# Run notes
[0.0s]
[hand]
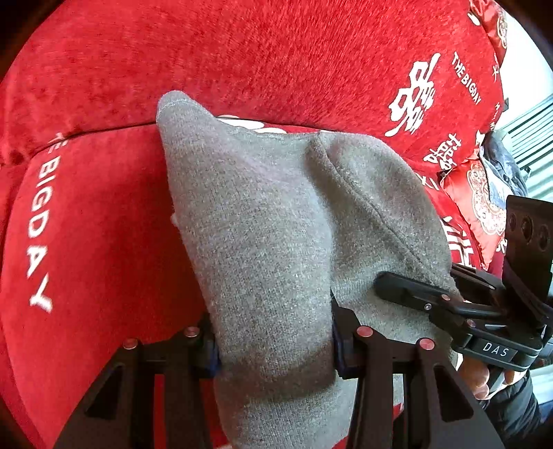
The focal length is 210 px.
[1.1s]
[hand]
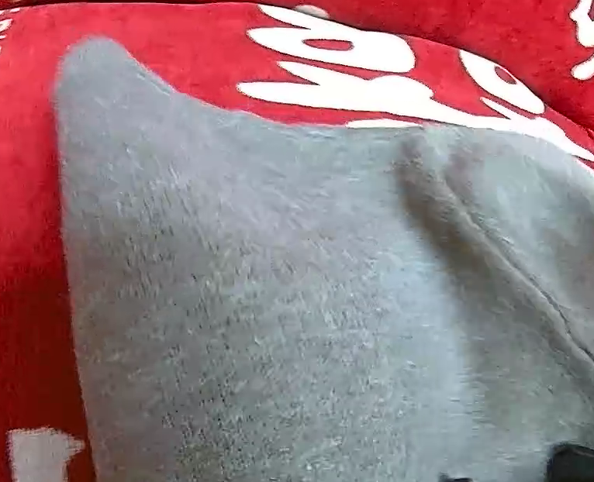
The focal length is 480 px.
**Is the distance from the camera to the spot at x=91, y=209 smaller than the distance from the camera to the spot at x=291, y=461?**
No

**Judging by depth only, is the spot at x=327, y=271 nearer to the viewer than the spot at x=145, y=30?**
Yes

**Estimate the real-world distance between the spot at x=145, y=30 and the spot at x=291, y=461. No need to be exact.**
About 12 inches

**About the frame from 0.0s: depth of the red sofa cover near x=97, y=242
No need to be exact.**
About 5 inches

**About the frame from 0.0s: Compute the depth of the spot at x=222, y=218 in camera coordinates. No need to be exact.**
About 4 inches

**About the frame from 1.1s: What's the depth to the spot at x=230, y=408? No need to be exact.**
About 4 inches

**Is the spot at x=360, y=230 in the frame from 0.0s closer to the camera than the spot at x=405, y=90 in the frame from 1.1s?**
Yes

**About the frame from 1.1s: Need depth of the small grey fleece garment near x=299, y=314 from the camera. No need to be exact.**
About 5 inches

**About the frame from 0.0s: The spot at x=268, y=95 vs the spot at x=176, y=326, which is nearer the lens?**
The spot at x=176, y=326

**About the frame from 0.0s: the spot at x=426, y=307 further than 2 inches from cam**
Yes

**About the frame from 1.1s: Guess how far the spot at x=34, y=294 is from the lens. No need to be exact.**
About 6 inches

